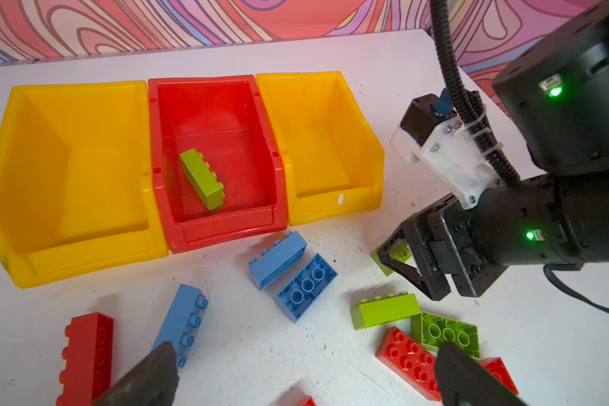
1. The lime green lego near [209, 188] to the right of fingertips?
No
2. Tell me which is farther from the gripper's fingertips, the yellow bin near [66, 214] or the light blue lego near [180, 325].
yellow bin
3. To end up at the red lego near [87, 354], should the lime green lego near [209, 188] be nudged left or right?
left
4. On screen, must the light blue lego near [180, 325] move down or up to reach the lime green lego near [209, 188]?
up
